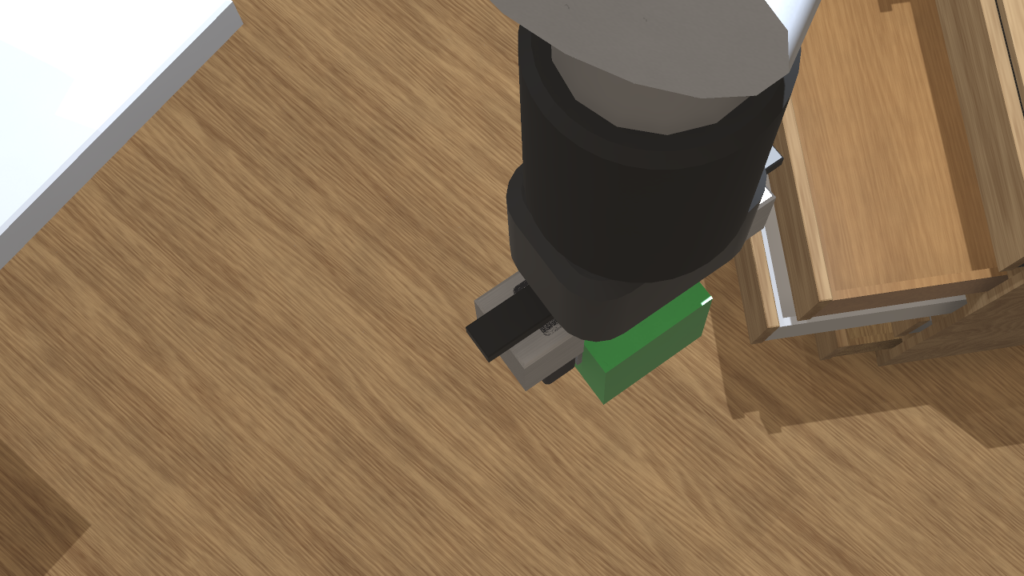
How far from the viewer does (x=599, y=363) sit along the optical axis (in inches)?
17.44

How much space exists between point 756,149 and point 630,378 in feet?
0.618

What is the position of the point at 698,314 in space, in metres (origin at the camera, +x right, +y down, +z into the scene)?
(0.065, 0.009, 0.457)

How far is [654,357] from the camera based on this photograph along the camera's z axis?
0.470m

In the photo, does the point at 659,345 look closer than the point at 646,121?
No

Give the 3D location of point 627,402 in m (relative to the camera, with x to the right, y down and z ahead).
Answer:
(0.134, 0.133, 1.529)

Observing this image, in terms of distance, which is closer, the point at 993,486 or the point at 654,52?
the point at 654,52

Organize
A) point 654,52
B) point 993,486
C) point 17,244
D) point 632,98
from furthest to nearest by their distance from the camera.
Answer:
point 993,486, point 17,244, point 632,98, point 654,52

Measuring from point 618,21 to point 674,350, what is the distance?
0.264 metres

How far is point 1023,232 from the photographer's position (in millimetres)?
1061

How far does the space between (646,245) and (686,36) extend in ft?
0.365

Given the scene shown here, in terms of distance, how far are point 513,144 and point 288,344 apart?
0.360m

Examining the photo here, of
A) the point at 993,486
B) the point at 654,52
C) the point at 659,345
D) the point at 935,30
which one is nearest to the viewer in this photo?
the point at 654,52

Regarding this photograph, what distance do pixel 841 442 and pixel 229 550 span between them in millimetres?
711

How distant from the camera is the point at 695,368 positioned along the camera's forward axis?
5.046ft

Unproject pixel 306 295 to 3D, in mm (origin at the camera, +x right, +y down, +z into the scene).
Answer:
(-243, 9, 1556)

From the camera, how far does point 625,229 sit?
323 mm

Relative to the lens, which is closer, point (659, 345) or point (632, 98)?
point (632, 98)

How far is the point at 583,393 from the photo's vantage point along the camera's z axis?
5.025ft

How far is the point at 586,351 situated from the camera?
0.449 metres

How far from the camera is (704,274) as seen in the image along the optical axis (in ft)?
1.313

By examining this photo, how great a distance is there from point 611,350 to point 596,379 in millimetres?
24

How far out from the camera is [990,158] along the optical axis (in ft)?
3.623
